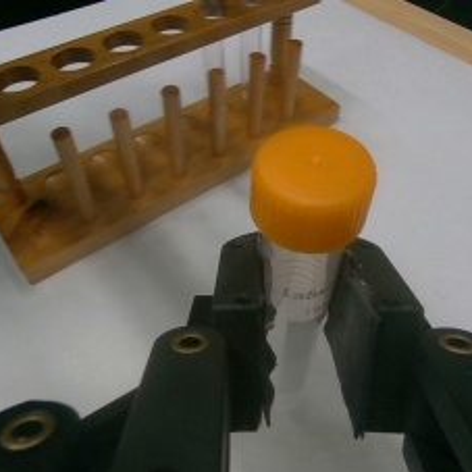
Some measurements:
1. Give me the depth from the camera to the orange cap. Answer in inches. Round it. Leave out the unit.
2
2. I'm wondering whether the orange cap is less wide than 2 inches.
yes
